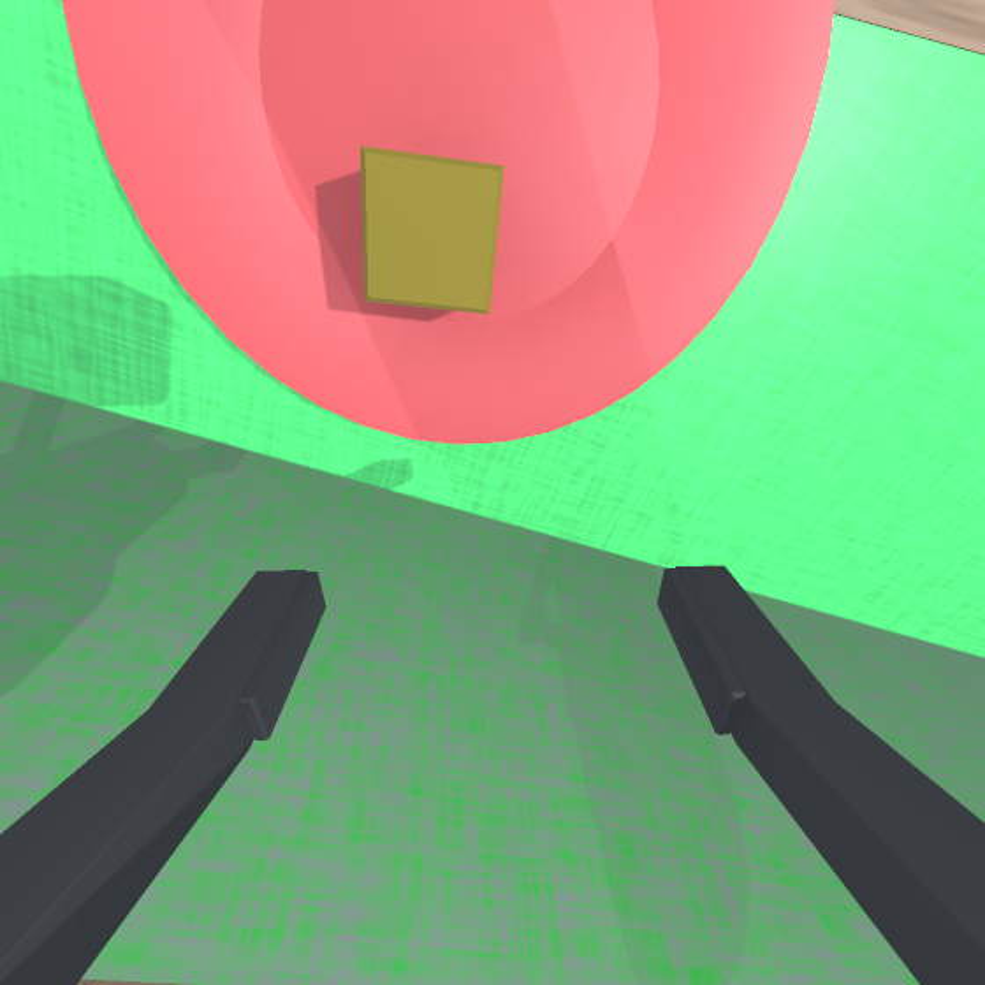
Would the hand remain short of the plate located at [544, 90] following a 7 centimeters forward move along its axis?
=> yes
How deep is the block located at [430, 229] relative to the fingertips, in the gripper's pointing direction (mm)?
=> 80 millimeters more.
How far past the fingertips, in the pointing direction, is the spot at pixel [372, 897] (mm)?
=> Roughly 38 millimeters.
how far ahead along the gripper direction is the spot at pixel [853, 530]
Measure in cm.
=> Roughly 13.3 centimeters.
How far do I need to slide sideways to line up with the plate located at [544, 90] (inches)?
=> Maybe 0.7 inches right.
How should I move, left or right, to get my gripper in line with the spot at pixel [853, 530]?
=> For the spot at pixel [853, 530], it's right.
